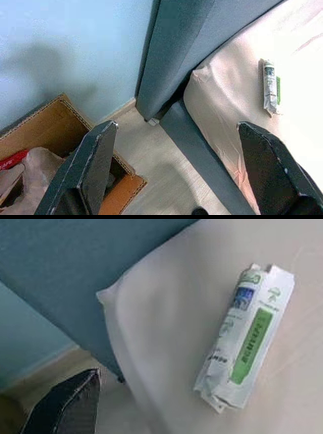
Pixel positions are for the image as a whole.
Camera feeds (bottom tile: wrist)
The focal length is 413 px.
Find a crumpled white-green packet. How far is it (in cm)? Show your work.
Location: (243, 336)
Opposite edges: (214, 408), (274, 265)
Size in the image = sqrt((274 - 214)**2 + (408 - 265)**2) = 155 px
Real size ~ 14.1 cm
Distance from the camera = focal length * real size / size in the image = 413 * 14.1 / 155 = 37.6 cm
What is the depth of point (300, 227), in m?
0.407
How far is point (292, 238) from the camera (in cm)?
40.2
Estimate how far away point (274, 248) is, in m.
0.400
